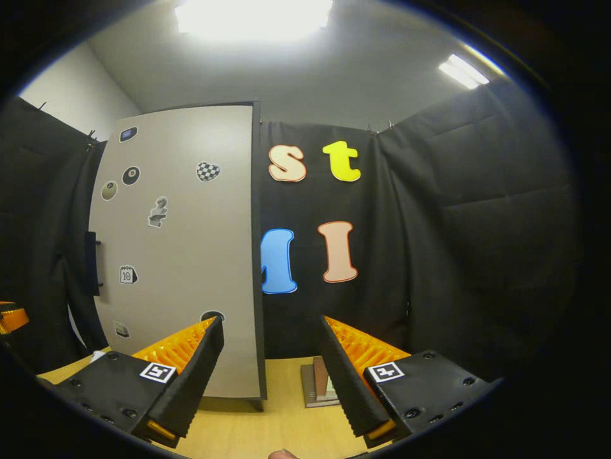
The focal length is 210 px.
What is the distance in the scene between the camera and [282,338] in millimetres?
750

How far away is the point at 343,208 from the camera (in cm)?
90.5

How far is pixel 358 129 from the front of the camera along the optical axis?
40.70 inches

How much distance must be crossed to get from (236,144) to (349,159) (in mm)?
748

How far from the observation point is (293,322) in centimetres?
77.2

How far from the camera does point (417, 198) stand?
77.6 cm

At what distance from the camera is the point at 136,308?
0.817ft

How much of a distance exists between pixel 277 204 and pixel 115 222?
0.660 metres

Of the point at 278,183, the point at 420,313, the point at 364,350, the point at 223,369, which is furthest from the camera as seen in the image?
the point at 278,183

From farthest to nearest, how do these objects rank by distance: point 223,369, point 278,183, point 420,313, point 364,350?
point 278,183 > point 420,313 > point 223,369 > point 364,350

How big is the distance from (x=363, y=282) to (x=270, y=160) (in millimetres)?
759

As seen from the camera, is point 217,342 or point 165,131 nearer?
point 217,342

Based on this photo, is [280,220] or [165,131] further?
[280,220]

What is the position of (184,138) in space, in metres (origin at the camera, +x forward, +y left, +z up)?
(0.320, 0.235, 0.217)

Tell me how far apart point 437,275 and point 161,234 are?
86.3 cm

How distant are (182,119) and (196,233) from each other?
0.970 feet

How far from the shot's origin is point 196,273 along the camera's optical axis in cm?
30.3

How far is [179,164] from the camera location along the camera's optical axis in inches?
12.25

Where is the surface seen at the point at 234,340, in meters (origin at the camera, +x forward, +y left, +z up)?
(0.300, 0.120, -0.230)

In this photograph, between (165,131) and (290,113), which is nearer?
(165,131)

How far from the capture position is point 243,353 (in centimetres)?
29.8

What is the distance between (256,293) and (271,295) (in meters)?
0.487

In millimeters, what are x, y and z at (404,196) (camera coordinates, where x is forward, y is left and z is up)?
(836, -455, 167)
